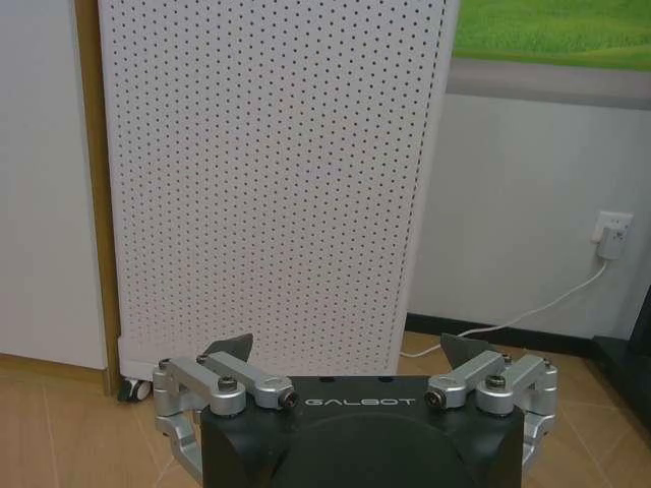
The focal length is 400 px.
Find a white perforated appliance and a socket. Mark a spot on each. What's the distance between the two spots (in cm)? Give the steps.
White perforated appliance: pixel (275, 122), depth ≈ 62.9 cm
Socket: pixel (617, 221), depth ≈ 104.6 cm
Gap across the image ≈ 86.0 cm
Depth gap = 104.6 − 62.9 = 41.7 cm
Straight-line distance = √(gap across the image² + depth gap²) = √(86.0² + 41.7²) = 95.6 cm
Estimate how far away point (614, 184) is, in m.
1.027
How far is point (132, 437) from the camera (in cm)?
74.9
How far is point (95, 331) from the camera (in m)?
0.784
